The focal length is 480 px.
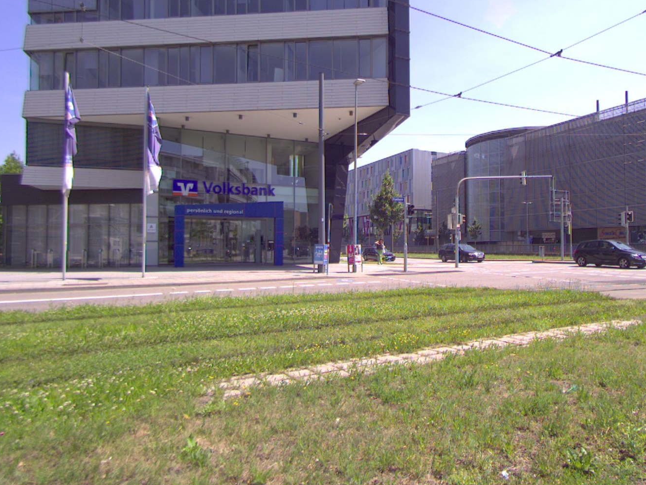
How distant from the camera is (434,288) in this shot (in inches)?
548

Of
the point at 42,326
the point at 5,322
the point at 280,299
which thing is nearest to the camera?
the point at 42,326

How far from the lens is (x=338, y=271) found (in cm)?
2119

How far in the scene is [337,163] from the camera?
3183cm

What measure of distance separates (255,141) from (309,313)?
2604 centimetres

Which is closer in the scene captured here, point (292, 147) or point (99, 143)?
point (99, 143)

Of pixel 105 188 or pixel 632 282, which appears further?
pixel 105 188

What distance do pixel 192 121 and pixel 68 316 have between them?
863 inches

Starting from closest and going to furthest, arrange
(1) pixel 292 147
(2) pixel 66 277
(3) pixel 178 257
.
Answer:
(2) pixel 66 277, (3) pixel 178 257, (1) pixel 292 147

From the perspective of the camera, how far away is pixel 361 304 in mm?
9871

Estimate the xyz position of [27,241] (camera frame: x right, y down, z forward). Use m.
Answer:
(-18.31, -0.10, 32.66)

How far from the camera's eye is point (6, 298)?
1344 centimetres

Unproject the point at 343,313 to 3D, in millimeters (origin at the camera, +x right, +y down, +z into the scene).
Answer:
(390, 1271, 8975)

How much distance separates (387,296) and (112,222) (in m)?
24.6

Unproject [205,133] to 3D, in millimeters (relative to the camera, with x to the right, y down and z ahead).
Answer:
(-7488, -6772, 32211)

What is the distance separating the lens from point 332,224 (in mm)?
32625

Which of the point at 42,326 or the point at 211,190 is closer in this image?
the point at 42,326

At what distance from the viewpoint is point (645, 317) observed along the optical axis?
782cm

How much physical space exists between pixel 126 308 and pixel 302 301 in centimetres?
364

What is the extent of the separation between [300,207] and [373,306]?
98.0ft

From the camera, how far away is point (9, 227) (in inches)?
1304

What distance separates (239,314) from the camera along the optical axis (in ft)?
29.5

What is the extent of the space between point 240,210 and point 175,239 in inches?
158
